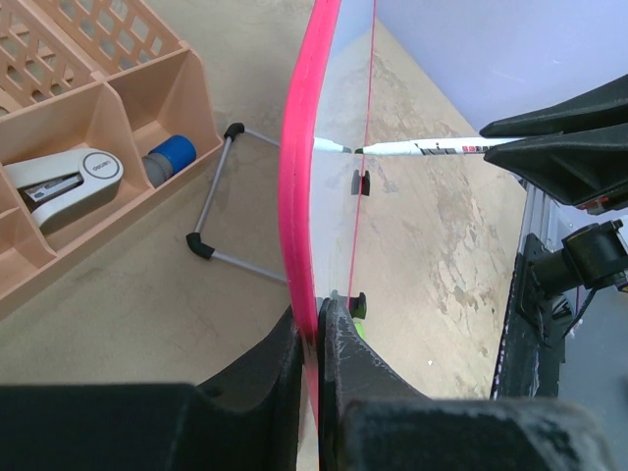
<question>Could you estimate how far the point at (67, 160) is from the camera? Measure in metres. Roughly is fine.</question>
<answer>roughly 0.27m</answer>
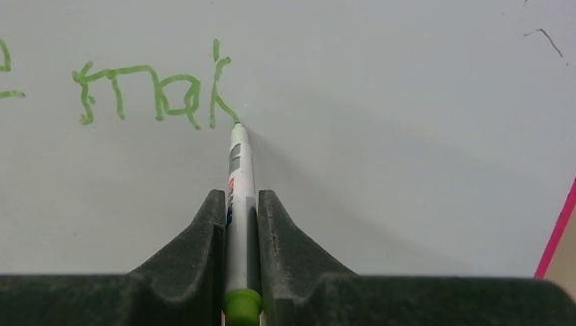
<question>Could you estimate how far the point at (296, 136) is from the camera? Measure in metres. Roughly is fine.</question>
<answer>roughly 0.23m</answer>
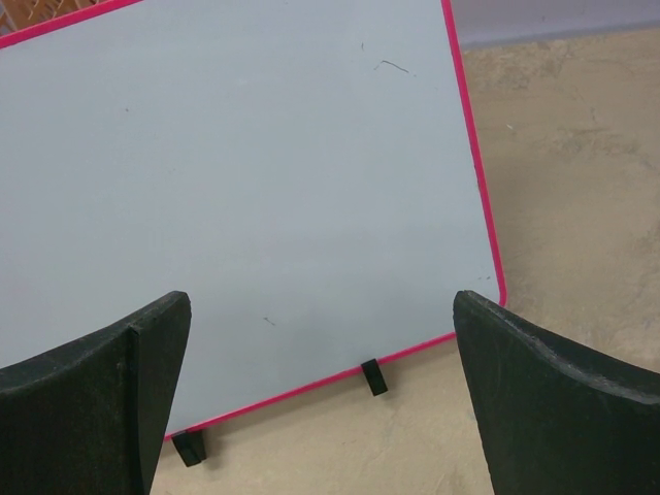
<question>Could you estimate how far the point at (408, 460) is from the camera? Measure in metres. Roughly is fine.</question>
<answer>roughly 0.34m</answer>
